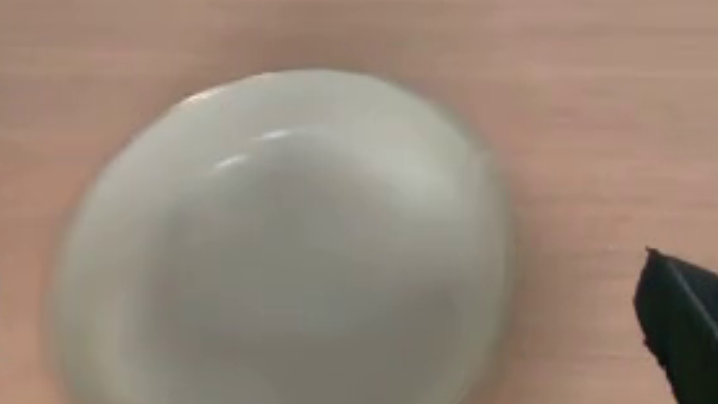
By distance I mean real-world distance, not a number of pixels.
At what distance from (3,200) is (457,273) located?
0.640ft

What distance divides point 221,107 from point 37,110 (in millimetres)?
103

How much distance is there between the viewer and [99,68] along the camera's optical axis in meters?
0.367

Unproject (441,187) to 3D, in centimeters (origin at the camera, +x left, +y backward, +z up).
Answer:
(-2.7, -29.1, 0.4)

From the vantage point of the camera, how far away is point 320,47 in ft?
1.143

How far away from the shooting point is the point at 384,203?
0.297 m

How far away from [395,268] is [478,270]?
0.028 meters

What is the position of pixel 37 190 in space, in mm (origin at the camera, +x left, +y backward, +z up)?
(135, -346, 5)

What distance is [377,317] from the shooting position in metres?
0.275

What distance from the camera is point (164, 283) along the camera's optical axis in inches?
11.39

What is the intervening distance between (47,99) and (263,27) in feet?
0.326

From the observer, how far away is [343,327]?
10.88 inches

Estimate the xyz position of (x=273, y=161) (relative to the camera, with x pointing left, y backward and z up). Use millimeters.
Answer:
(32, -310, 14)

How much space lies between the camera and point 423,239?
285 mm

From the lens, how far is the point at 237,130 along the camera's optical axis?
12.35 inches

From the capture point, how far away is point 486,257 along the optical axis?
271 millimetres

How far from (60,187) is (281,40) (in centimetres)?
10.9
